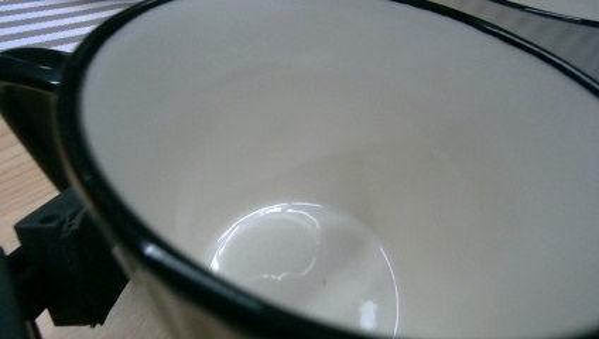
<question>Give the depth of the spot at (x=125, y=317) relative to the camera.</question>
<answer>That's 108 mm.</answer>
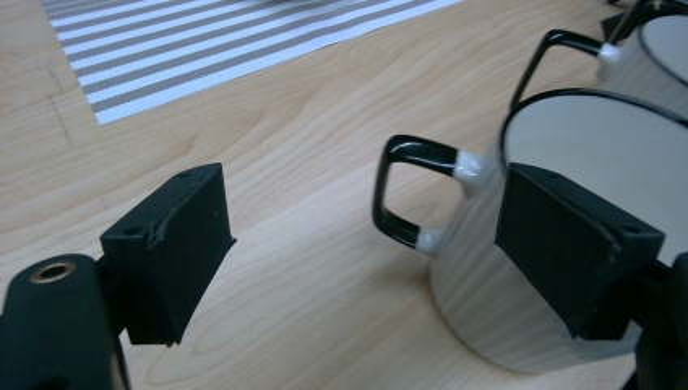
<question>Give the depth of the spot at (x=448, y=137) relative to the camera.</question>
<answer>That's 255 mm.</answer>
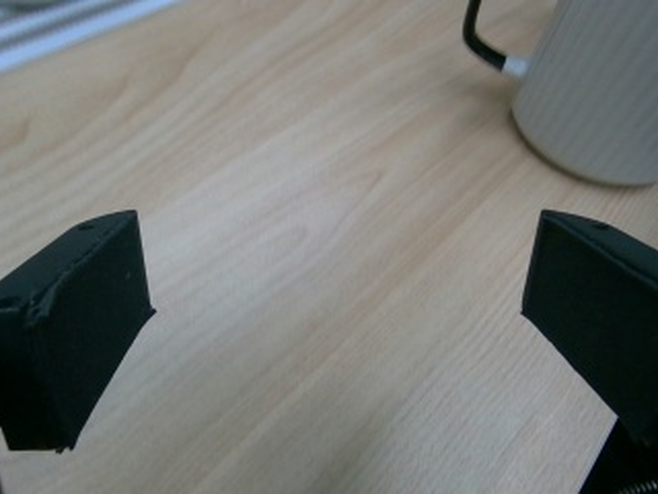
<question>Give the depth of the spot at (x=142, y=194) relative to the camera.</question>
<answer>That's 183 mm.</answer>
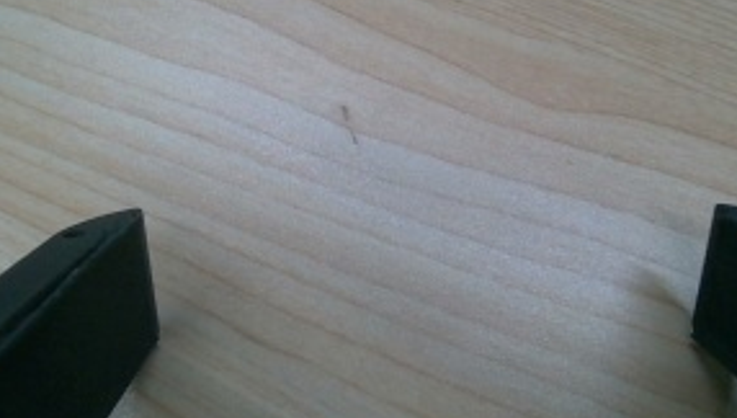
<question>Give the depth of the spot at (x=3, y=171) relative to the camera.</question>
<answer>That's 107 mm.</answer>
